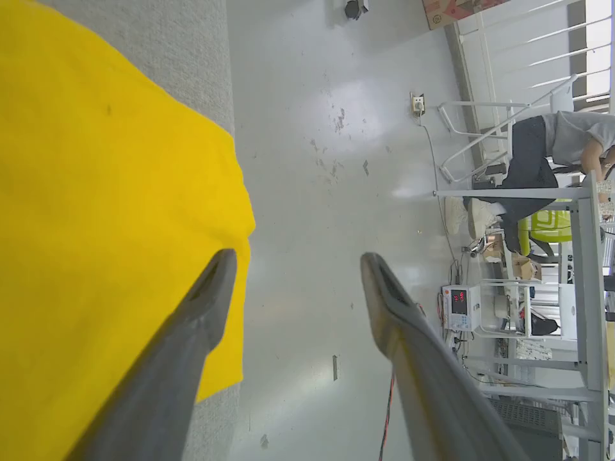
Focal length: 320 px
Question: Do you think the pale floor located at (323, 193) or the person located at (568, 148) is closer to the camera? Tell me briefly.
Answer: The pale floor, it seems.

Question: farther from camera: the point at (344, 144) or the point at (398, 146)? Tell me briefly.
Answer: The point at (398, 146) is deeper.

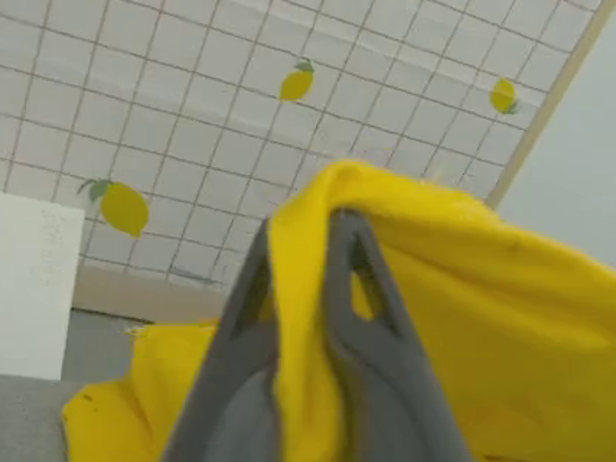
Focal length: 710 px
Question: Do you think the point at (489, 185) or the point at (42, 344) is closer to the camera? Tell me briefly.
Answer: The point at (42, 344), it seems.

